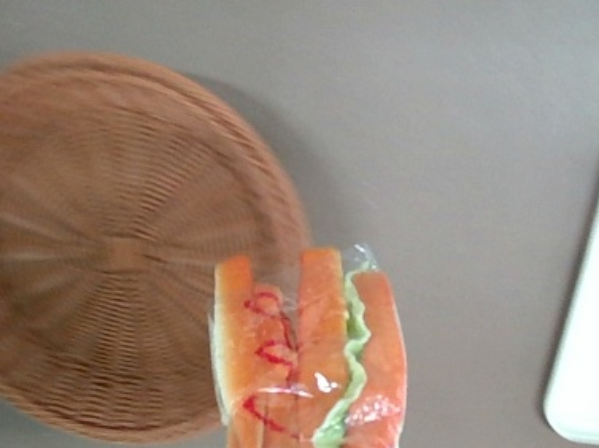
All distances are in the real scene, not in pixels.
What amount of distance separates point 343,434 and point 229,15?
15.75 inches

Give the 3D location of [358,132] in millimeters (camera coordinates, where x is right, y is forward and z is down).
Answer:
(46, 478, -68)

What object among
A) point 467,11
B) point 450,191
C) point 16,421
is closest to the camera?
point 467,11

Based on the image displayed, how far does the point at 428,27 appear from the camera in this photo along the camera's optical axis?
45.7 cm

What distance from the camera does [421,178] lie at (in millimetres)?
481

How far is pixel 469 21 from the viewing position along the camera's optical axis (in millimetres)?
453

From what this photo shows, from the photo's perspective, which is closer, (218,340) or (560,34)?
(218,340)

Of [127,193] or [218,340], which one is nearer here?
[218,340]

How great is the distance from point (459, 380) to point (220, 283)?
0.392 m

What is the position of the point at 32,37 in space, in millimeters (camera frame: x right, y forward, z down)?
(-193, 487, -134)

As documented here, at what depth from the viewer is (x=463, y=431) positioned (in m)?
0.525

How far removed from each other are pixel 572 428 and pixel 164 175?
1.327ft

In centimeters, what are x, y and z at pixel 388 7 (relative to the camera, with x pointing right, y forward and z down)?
(6.5, 45.7, -15.4)

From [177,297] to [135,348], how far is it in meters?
0.060

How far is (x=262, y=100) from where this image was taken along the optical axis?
479 mm

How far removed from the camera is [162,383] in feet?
1.697

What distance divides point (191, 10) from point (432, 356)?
0.329 m

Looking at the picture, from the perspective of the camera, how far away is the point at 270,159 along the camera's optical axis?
0.429m

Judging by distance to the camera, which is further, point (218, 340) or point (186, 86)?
point (186, 86)

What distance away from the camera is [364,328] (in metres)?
0.149

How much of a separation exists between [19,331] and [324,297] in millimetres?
435

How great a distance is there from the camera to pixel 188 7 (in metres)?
0.471

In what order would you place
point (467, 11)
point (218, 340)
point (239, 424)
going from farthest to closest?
1. point (467, 11)
2. point (218, 340)
3. point (239, 424)
